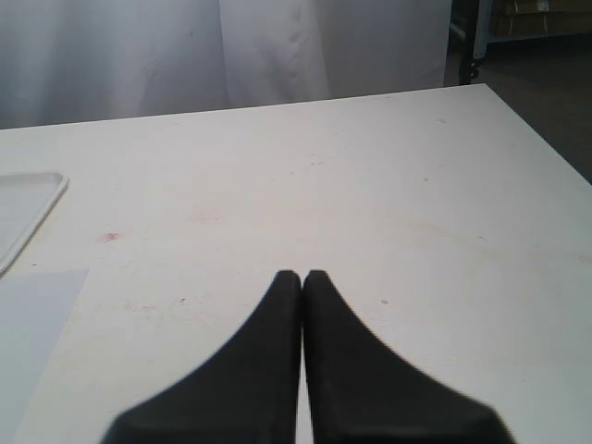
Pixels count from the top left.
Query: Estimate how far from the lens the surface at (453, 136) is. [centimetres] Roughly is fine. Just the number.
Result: 56
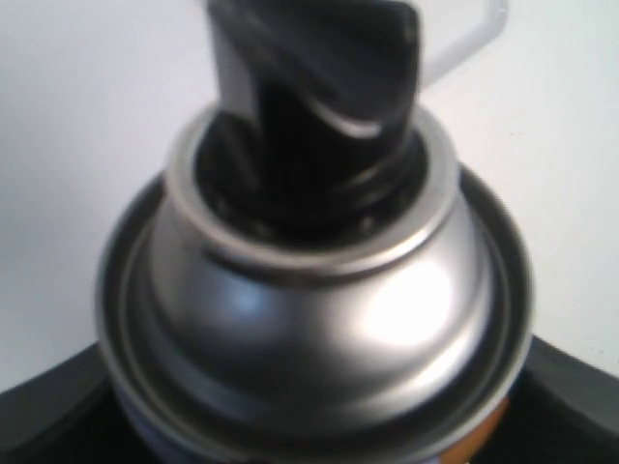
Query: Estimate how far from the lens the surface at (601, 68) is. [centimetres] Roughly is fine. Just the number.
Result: 40
